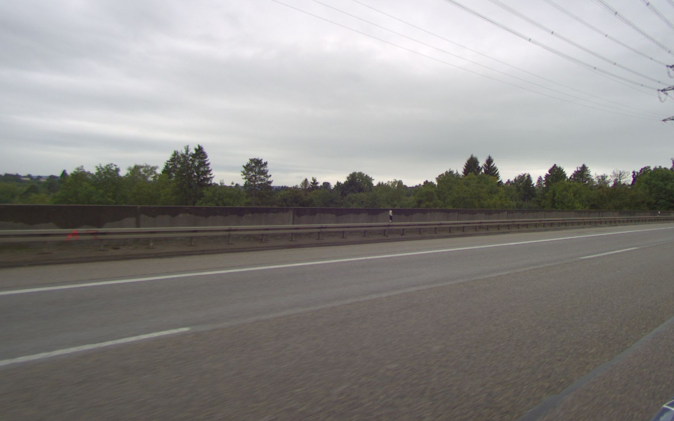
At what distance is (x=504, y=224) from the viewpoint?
28.0m

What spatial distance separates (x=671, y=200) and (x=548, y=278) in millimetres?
84036

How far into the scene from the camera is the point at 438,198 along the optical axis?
6724 cm

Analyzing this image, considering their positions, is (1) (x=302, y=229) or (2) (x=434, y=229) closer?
(1) (x=302, y=229)

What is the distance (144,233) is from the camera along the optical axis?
1272cm

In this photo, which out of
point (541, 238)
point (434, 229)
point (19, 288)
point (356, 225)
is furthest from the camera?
point (434, 229)

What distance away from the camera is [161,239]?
46.4ft

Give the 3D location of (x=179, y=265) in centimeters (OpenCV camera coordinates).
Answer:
(-387, 131, 1011)

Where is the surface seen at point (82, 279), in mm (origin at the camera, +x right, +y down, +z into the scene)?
(-5030, 1311, 8204)

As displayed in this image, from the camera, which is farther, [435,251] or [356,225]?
[356,225]

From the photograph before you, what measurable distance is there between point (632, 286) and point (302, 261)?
7.49 m

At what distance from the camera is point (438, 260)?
1122cm

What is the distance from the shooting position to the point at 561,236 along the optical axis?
67.9ft

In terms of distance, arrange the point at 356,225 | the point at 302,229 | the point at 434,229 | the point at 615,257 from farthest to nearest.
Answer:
the point at 434,229, the point at 356,225, the point at 302,229, the point at 615,257

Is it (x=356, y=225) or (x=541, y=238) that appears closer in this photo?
(x=356, y=225)

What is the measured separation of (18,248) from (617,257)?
18050 mm

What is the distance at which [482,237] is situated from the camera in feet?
64.2

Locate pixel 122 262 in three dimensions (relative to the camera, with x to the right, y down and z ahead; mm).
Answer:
(-5576, 1294, 10733)

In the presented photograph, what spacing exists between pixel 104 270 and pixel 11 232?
3.62 m

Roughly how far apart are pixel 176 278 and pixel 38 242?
6.58m

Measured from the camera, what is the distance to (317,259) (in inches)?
447

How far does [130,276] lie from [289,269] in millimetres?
3348

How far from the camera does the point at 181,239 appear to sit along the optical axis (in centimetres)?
1454
